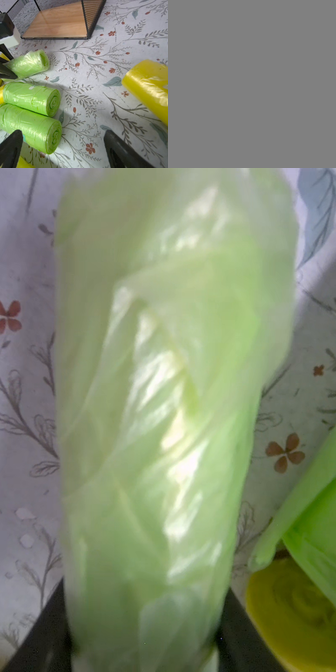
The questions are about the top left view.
The camera sees the point at (x=83, y=138) at a depth of 0.164 meters.
The depth of the point at (x=49, y=124) is 0.139 meters.
Measured from the camera, the mat located at (x=89, y=75) is 0.213 meters away.
The point at (x=146, y=15) is at a depth of 0.249 meters.
The point at (x=18, y=52) is more remote from the camera than the point at (x=31, y=121) by 0.180 meters.
From the look of it, the point at (x=153, y=95) is 0.138 meters from the camera.
The real-world distance between the mat located at (x=89, y=75) and the point at (x=31, y=121) is approximately 0.143 meters.
The distance of the point at (x=18, y=52) from the point at (x=84, y=147) is about 0.371 meters.
